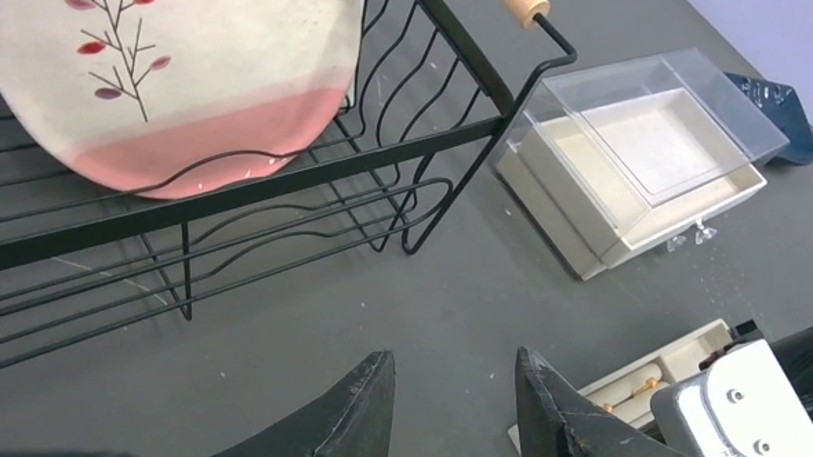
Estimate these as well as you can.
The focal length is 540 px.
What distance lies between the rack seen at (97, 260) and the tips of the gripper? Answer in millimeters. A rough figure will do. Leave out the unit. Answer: 294
